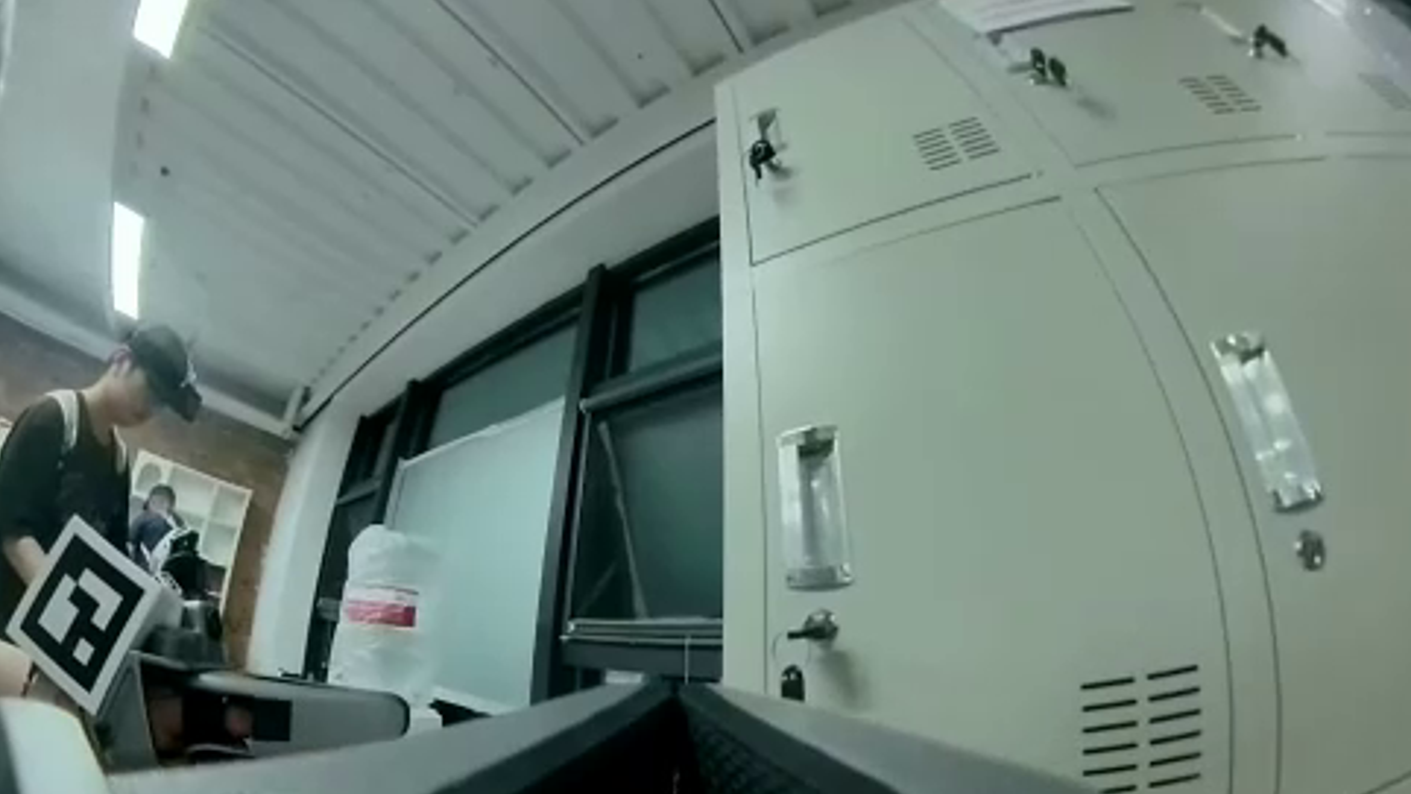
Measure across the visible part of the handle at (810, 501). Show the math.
Physical size ~ 11.1 cm
Opposite edges: (802, 426), (820, 589)
Size in pixels = sqrt((820 - 802)**2 + (589 - 426)**2) = 164 px
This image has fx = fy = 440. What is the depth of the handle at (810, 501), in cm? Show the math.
Distance from the camera = focal length * physical size / size in pixels = 440 * 11.1 / 164 = 29.8 cm
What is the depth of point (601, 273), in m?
1.85
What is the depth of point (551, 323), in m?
2.15
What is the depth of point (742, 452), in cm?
32.5
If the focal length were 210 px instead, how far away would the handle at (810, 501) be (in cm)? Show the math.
Distance from the camera = focal length * physical size / size in pixels = 210 * 11.1 / 164 = 14.2 cm
